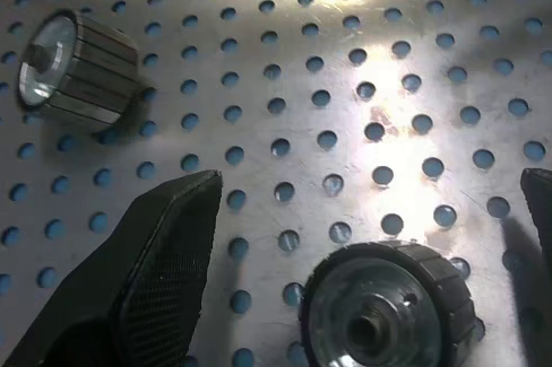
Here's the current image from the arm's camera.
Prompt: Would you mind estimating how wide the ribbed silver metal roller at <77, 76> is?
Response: Approx. 36 millimetres.

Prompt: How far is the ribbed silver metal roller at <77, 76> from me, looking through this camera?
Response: Approx. 134 millimetres.

